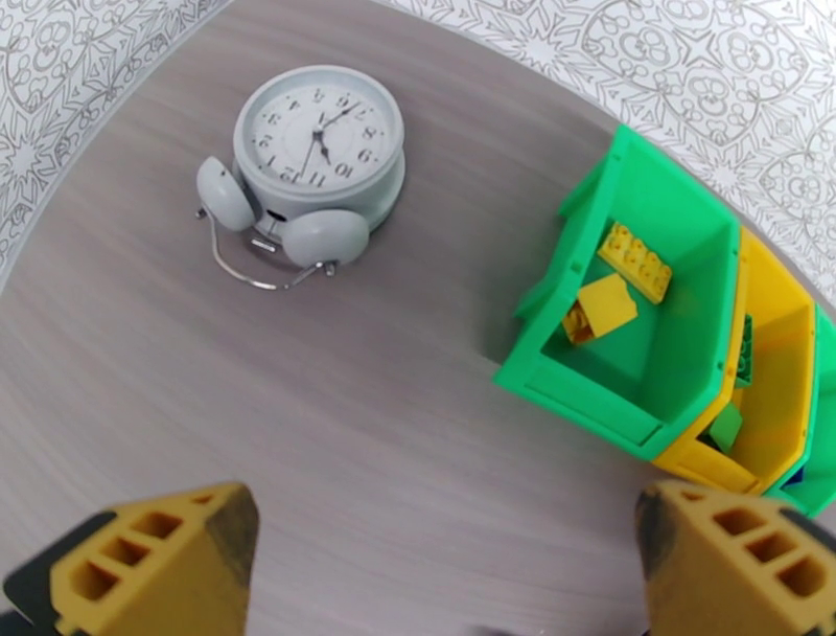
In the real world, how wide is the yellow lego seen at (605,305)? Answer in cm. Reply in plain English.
The yellow lego seen at (605,305) measures 3.2 cm across.
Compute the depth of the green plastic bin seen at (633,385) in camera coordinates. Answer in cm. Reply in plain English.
Along the camera's viewing axis, the green plastic bin seen at (633,385) is 28.5 cm out.
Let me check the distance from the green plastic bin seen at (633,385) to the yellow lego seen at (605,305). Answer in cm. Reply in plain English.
A straight line from the green plastic bin seen at (633,385) to the yellow lego seen at (605,305) would be 7.1 cm long.
